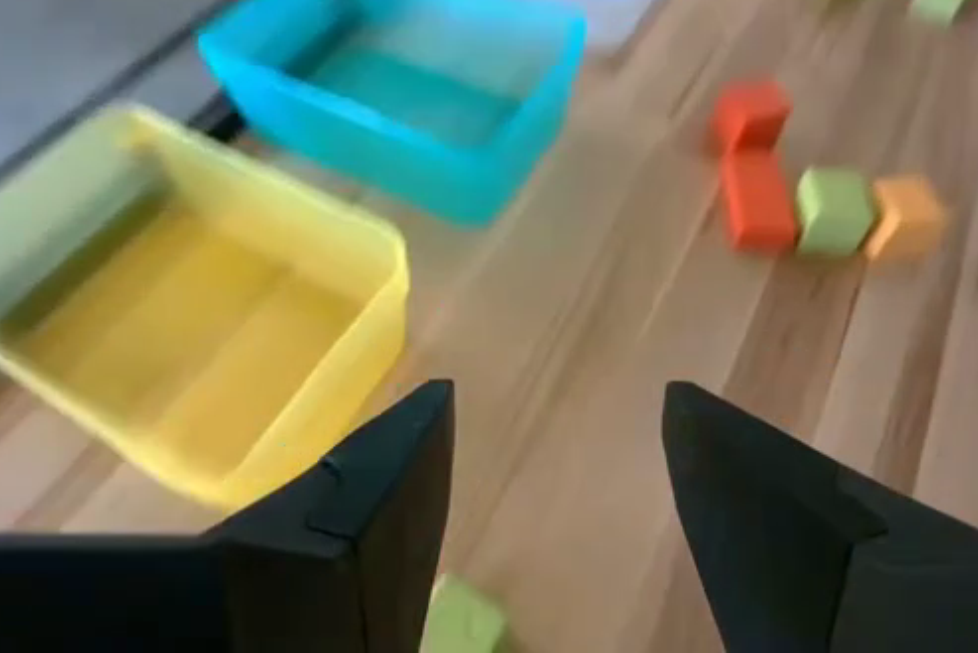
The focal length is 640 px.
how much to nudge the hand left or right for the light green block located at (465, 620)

3 centimetres to the left to line up with the light green block located at (465, 620).

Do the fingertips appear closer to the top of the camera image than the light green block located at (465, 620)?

Yes.

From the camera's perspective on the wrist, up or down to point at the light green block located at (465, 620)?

Move the hand down.

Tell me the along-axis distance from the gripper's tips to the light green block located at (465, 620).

9 centimetres or so.

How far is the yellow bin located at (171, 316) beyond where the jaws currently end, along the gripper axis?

20 centimetres in the pointing direction.

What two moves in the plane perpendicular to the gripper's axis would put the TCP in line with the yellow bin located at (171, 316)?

Aligning the claw with the yellow bin located at (171, 316) in the gripper frame takes 18 centimetres to the left and 6 centimetres down.

